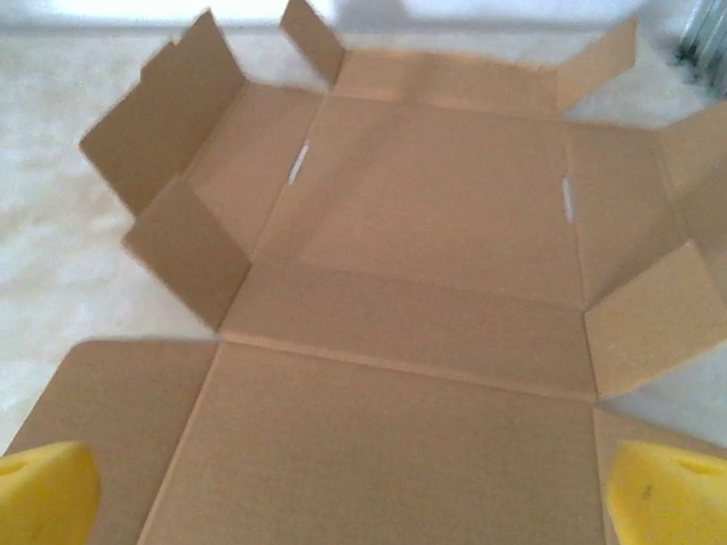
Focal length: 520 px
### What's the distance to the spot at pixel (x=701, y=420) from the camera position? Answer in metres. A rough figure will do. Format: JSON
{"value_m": 0.19}

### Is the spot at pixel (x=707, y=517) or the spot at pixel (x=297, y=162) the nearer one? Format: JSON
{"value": "spot at pixel (x=707, y=517)"}

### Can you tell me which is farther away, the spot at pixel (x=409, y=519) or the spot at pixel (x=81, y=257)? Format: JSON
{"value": "spot at pixel (x=81, y=257)"}

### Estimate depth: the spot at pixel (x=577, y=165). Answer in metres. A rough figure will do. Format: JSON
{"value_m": 0.29}

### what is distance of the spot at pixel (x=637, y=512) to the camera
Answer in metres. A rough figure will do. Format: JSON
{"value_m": 0.09}

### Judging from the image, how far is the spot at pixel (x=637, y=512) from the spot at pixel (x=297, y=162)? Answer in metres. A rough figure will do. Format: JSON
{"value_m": 0.24}

